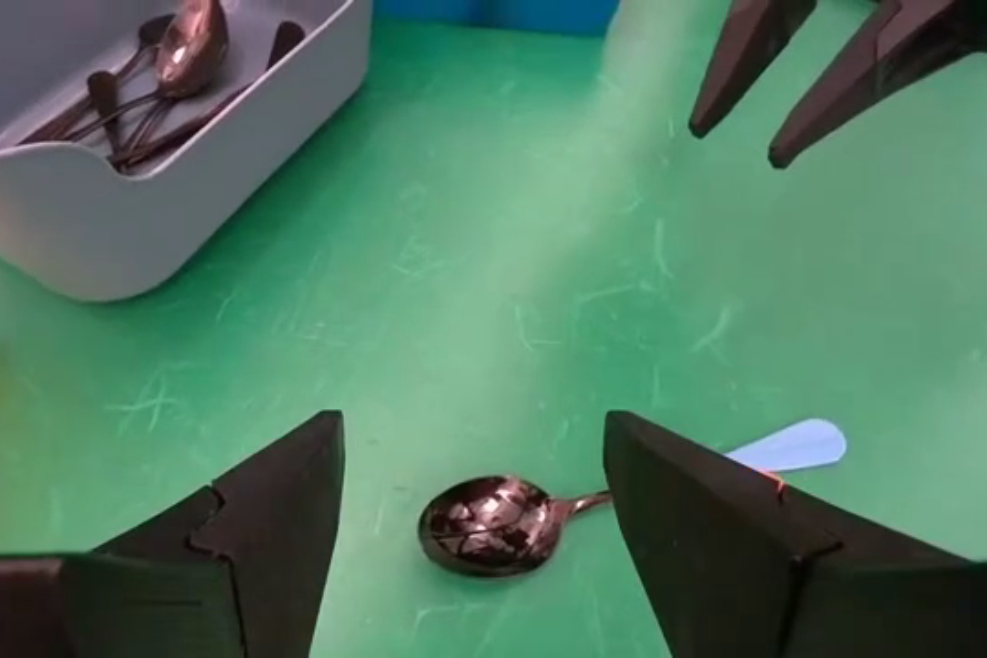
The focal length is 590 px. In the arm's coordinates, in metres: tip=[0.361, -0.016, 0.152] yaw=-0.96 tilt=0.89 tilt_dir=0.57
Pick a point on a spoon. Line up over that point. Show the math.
Spoon: pixel (494, 521)
Spot straight below the gripper: (435, 560)
Offset right in the picture ≈ 0.021 m
Offset up in the picture ≈ 0.013 m
Picture right, in the arm's axes = (cos(yaw), sin(yaw)) = (cos(-0.96), sin(-0.96)) = (0.574, -0.819)
Picture up, in the arm's axes = (-sin(yaw), cos(yaw)) = (0.819, 0.574)
Move = offset right * picture right + offset up * picture up = 0.021 * (0.574, -0.819) + 0.013 * (0.819, 0.574) = (0.023, -0.010) m
Goal = tip + move = (0.361, -0.016) + (0.023, -0.010) = (0.384, -0.026) m
Length of the move = sqrt(0.023^2 + (-0.010)^2) = 0.025 m
Lined up before moving (within 0.02 m)? 0.025 >= 0.02, so no
